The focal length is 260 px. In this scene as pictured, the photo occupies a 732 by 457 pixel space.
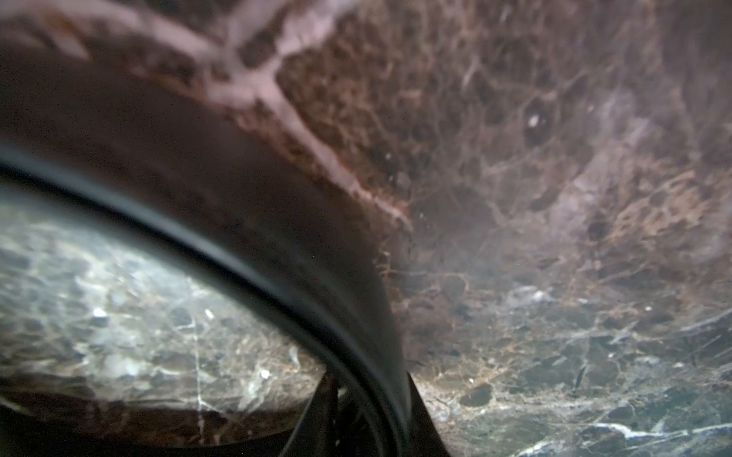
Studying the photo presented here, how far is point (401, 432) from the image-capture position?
6.7cm

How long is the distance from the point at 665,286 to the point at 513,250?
0.071 m

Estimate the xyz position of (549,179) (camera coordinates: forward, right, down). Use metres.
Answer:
(0.067, 0.049, -0.013)

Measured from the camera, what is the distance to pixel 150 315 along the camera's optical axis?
72 millimetres

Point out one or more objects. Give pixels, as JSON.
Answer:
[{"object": "strap", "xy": [317, 277]}]

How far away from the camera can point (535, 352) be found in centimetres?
10.5

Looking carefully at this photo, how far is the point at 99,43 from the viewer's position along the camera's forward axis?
4.3 cm

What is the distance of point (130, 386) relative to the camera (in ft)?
0.277

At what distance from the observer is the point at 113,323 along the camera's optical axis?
2.80 inches

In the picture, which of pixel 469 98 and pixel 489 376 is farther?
pixel 489 376

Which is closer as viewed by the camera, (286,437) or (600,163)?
(600,163)

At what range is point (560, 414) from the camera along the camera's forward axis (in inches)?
5.32

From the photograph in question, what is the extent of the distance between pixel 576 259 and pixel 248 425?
0.132 m

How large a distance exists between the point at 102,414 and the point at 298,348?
7.3 centimetres

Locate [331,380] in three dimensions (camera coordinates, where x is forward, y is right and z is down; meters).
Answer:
(0.084, -0.010, 0.044)

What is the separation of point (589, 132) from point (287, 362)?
0.106 m

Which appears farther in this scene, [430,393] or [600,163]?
[430,393]

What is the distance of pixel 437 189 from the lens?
0.064 meters
